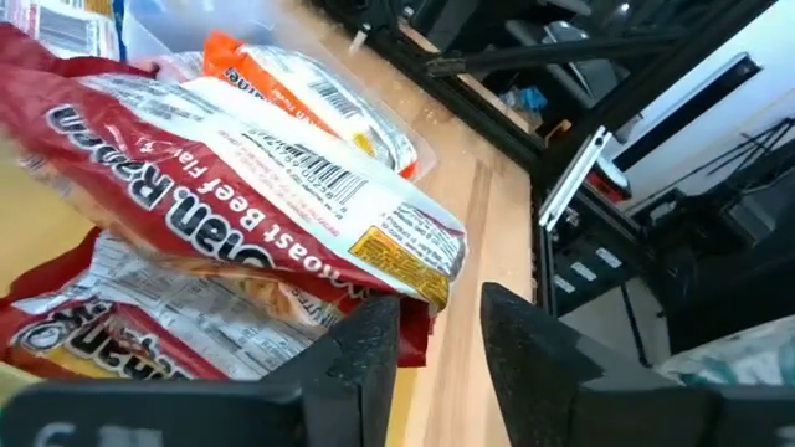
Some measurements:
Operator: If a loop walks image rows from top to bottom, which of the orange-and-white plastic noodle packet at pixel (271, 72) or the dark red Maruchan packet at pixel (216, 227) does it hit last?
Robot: the dark red Maruchan packet
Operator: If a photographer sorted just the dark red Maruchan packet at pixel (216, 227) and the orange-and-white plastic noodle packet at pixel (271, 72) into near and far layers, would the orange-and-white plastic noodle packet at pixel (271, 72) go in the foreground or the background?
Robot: the background
